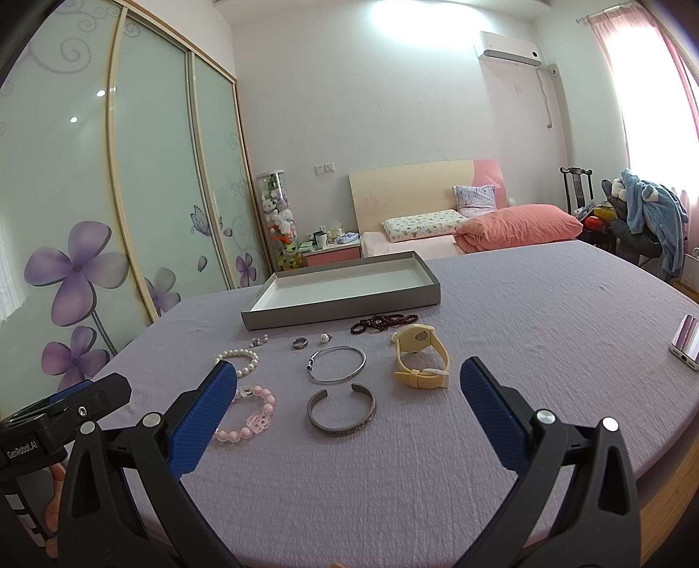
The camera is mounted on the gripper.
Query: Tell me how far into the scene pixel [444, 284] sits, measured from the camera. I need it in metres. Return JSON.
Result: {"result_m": 0.475}
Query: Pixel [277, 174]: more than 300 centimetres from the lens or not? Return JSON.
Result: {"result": false}
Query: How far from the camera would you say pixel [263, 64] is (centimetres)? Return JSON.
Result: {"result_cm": 189.2}
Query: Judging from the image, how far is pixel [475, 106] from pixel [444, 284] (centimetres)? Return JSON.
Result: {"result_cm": 258.4}
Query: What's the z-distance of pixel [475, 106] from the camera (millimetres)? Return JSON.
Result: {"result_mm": 2029}
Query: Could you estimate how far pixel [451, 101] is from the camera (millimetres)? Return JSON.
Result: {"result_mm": 2027}
